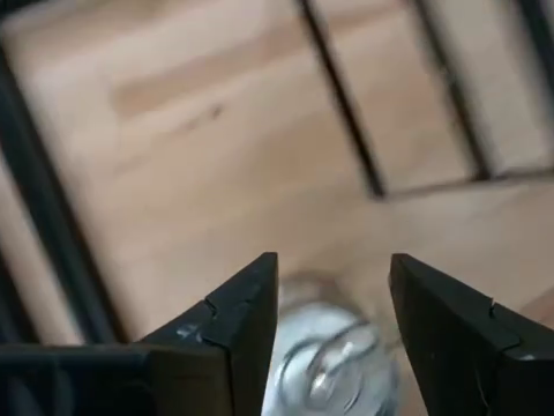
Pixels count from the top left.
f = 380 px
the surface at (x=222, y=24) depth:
0.269 metres.
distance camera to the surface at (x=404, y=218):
0.266 metres.
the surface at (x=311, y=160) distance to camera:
0.267 metres.
